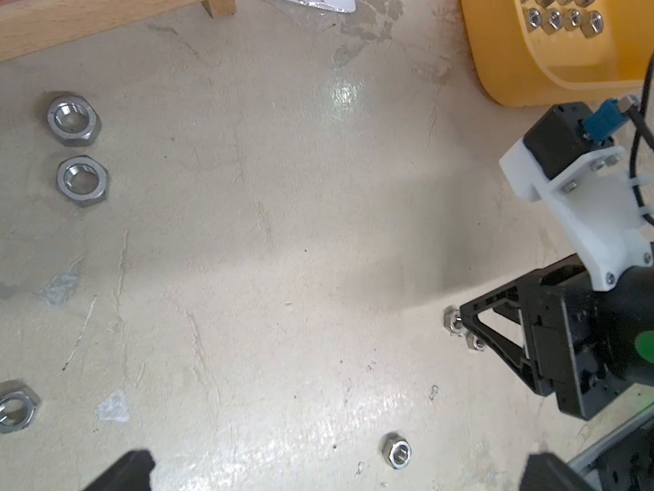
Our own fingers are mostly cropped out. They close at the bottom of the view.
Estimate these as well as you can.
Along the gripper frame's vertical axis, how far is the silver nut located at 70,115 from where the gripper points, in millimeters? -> Up 53 millimeters.
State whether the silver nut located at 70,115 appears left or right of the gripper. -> Left.
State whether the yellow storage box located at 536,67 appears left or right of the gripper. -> Right.
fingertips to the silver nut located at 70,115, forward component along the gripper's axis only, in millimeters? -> 170 millimeters.
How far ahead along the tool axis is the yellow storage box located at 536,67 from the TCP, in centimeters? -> 26.5 centimeters.
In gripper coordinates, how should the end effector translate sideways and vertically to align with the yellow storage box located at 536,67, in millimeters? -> Right 148 millimeters and up 72 millimeters.
